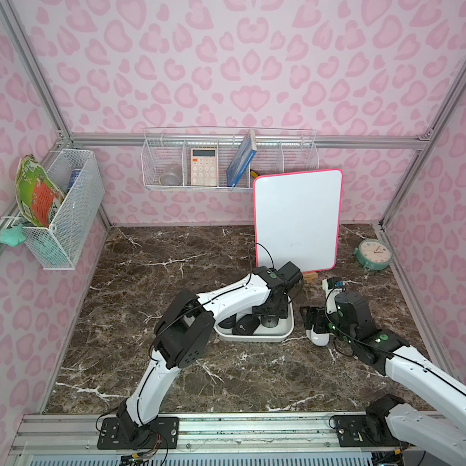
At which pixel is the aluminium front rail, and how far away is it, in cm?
(79, 434), 76.6 cm
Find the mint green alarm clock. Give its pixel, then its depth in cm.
(372, 254), 109.0 cm
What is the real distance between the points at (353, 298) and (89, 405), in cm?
75.5
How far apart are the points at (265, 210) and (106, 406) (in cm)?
71.9
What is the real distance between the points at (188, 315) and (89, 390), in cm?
47.2
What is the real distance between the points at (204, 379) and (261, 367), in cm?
17.0
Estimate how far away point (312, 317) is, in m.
0.76
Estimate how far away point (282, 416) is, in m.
0.78
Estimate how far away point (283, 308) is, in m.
0.84
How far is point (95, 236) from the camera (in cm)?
119.5
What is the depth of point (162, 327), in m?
0.57
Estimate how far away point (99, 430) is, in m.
0.74
